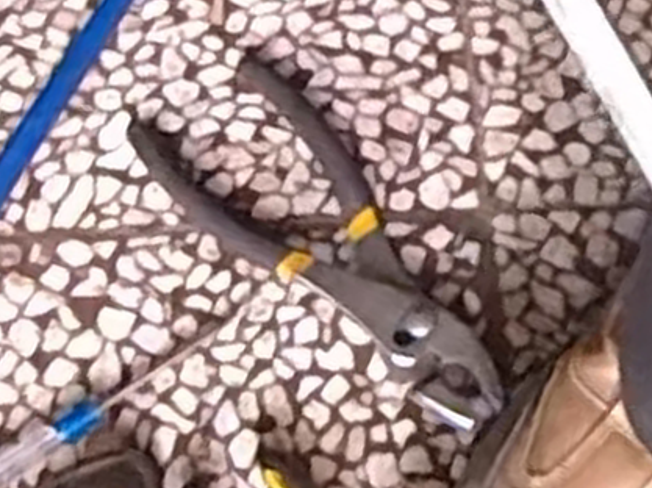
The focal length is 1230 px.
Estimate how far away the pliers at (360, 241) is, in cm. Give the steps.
Edges: (240, 78), (500, 376)
True span across the view ≈ 15.5 cm
Span in the image = √((500 − 240)² + (376 − 78)²) = 395 px
Depth = focal length × true span ÷ span in the image = 1230 × 15.5 ÷ 395 = 48.3 cm
